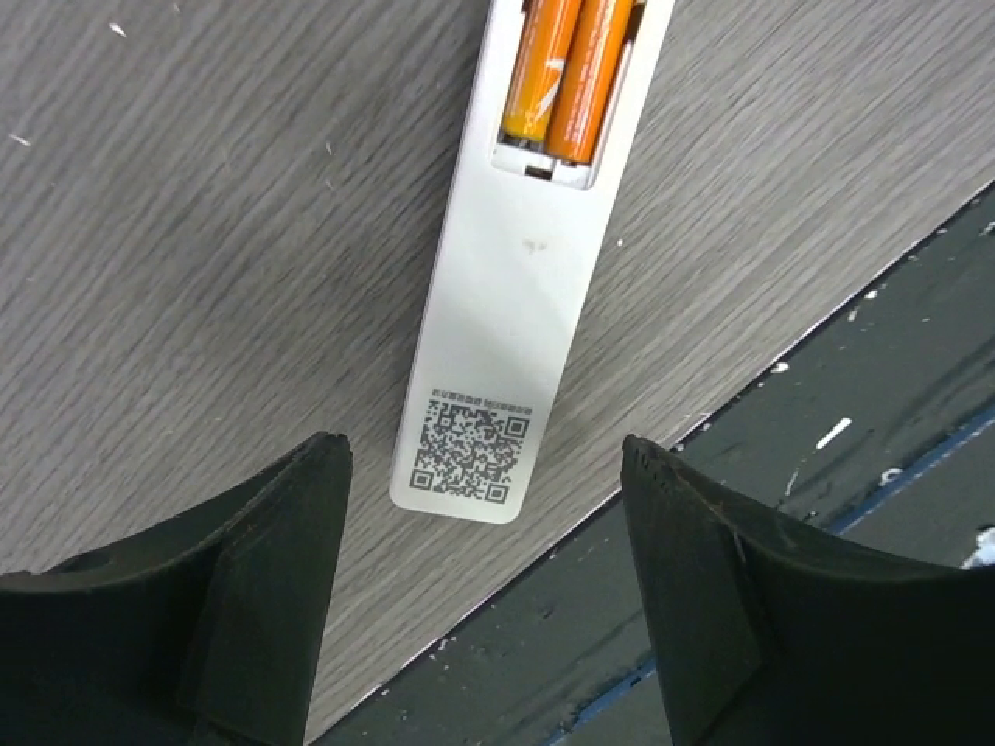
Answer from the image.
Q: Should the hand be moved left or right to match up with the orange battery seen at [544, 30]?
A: right
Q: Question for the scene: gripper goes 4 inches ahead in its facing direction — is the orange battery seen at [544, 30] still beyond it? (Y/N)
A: N
